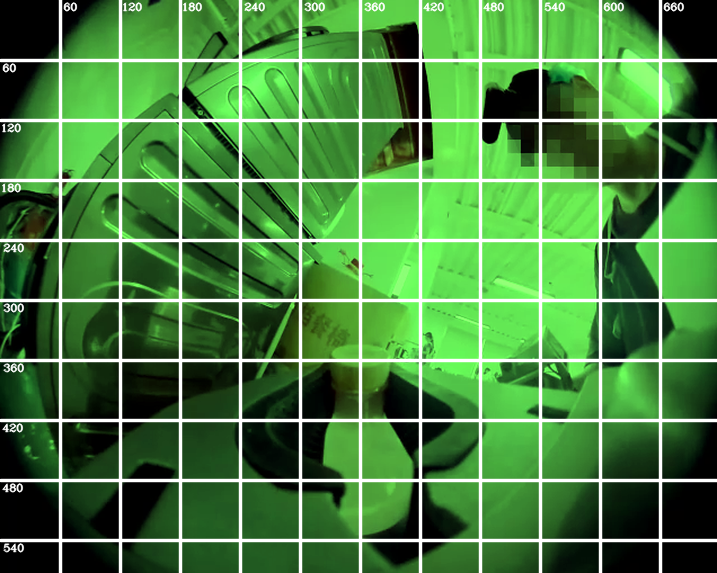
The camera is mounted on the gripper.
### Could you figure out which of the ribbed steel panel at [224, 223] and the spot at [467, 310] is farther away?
The more distant is the spot at [467, 310].

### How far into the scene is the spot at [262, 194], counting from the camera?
I'd say 0.286 m.

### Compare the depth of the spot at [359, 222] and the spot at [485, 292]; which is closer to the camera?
Looks like the spot at [359, 222].

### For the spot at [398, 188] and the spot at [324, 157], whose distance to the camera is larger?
That would be the spot at [398, 188].

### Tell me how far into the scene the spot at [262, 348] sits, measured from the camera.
I'd estimate 0.421 m.

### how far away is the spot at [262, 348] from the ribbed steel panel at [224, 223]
About 0.335 m, straight-line.

